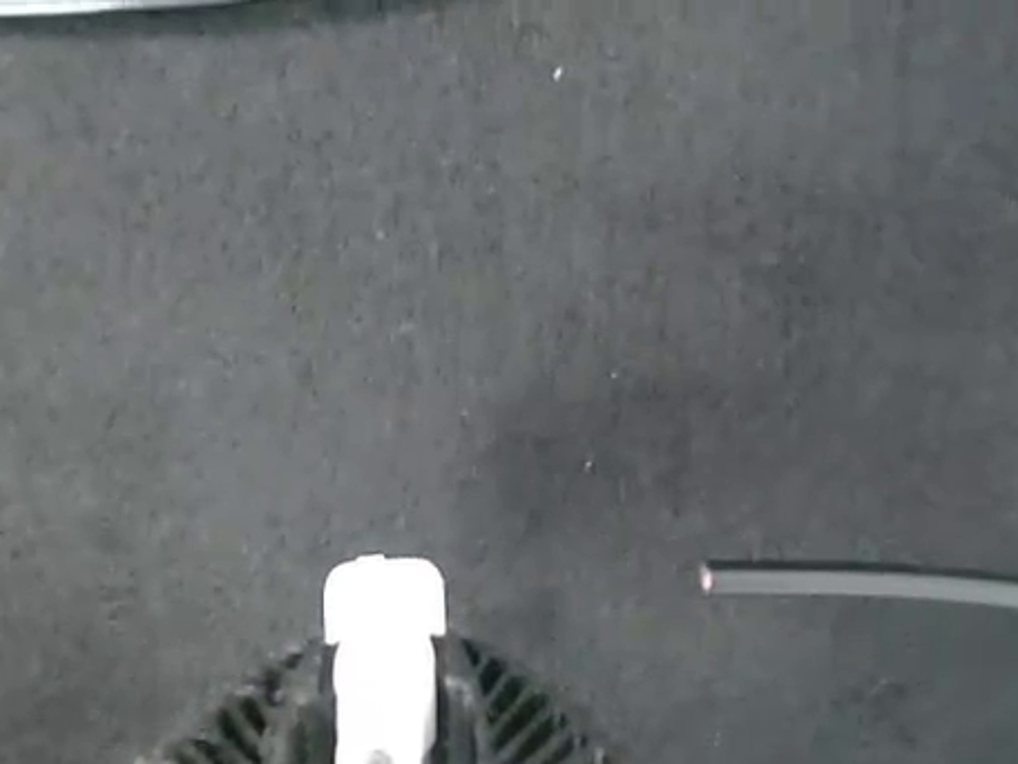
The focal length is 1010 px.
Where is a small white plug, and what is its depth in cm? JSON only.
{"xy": [385, 633], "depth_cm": 12.2}
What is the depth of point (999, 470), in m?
0.164
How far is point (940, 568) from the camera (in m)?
0.167
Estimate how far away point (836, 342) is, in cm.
15.8
